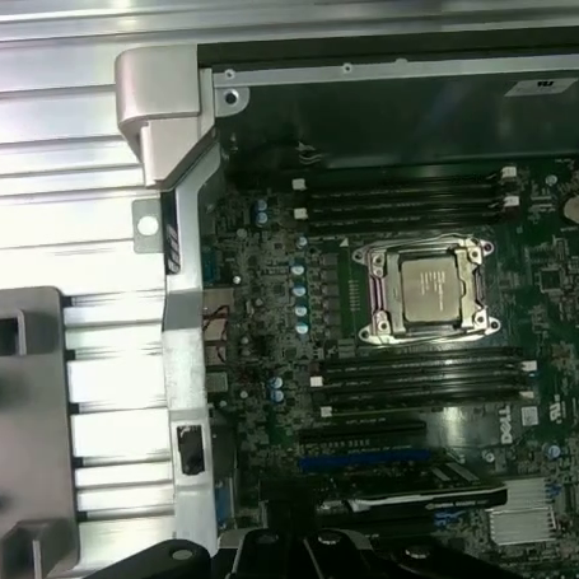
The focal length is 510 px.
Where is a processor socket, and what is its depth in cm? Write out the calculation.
Location: (426, 295)
Endpoints: (370, 294), (481, 286)
Size in pixels = √((481 - 370)² + (294 - 286)²) = 111 px
True size ≈ 8.0 cm
Distance from the camera = focal length × true size / size in pixels = 510 × 8.0 / 111 = 36.8 cm
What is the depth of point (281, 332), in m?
0.358
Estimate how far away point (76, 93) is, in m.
0.379
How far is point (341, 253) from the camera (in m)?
0.361
